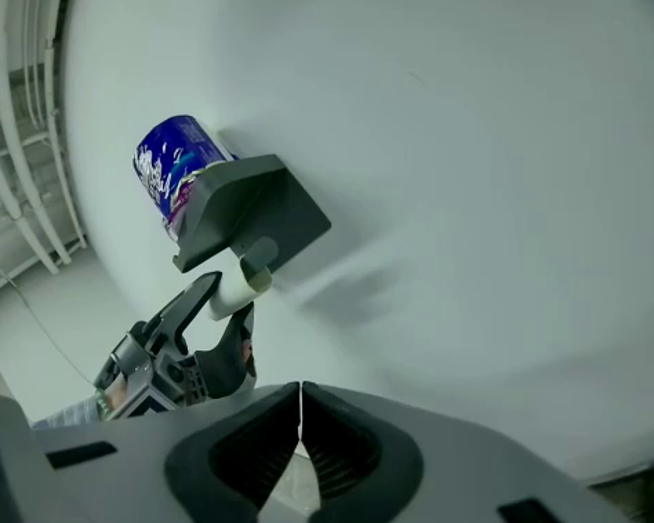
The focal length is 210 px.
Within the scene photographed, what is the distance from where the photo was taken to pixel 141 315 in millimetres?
1280

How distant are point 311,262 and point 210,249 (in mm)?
142

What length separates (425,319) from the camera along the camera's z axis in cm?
21.6

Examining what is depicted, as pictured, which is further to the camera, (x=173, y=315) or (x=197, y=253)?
(x=197, y=253)

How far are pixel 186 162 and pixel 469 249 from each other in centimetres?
26.1

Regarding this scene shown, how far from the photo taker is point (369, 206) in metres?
0.190

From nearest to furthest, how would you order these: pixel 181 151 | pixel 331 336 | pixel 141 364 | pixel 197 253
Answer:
pixel 141 364 → pixel 181 151 → pixel 197 253 → pixel 331 336

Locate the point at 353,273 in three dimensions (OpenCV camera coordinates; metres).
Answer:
(0.030, 0.014, 0.232)

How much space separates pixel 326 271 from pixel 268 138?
0.524 feet

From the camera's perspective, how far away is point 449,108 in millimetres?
125

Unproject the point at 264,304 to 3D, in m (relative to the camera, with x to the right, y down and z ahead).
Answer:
(-0.107, 0.073, 0.341)

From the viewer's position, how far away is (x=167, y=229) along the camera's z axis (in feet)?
0.587

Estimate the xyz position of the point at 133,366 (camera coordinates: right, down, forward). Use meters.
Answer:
(-0.173, 0.092, 0.126)

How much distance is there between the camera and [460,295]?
0.187 metres

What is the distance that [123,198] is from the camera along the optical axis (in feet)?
1.453

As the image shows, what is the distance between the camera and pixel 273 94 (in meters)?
0.170

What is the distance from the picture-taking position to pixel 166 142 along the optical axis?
6.04 inches

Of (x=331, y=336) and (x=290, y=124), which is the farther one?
(x=331, y=336)

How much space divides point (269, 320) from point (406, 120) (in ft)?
1.147

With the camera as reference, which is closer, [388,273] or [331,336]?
[388,273]

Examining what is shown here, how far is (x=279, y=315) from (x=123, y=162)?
21.37 inches

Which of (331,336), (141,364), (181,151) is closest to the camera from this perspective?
(141,364)

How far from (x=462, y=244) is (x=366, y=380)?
0.264m
